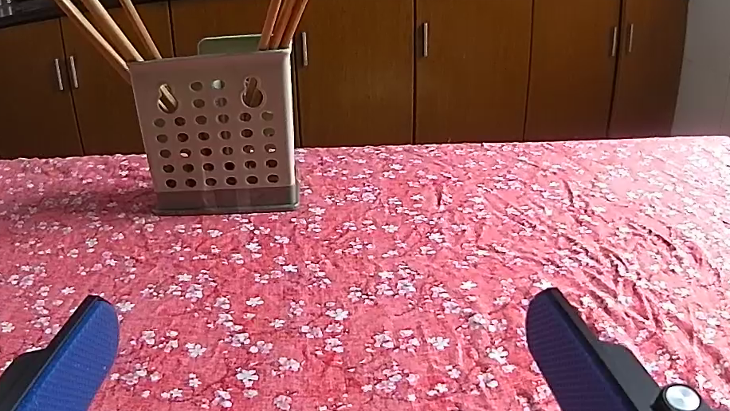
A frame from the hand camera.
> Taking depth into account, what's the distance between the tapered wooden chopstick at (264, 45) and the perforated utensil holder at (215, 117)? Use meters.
Just about 0.072 m.
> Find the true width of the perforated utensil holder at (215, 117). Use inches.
Close to 5.0 in.
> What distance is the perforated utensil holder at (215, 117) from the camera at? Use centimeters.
38.9 cm.
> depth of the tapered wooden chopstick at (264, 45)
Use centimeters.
Roughly 36.5 cm from the viewpoint.
